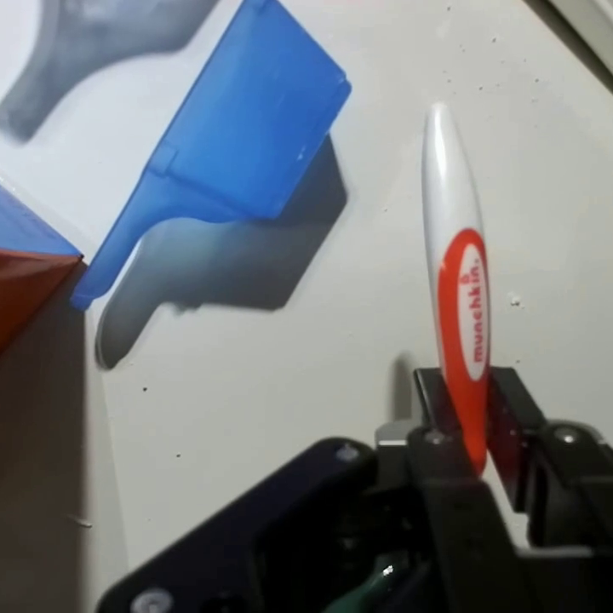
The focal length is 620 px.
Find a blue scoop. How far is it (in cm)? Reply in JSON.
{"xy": [248, 130], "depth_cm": 21.0}
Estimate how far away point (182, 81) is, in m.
0.256
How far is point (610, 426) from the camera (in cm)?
12.2
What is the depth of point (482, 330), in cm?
16.1
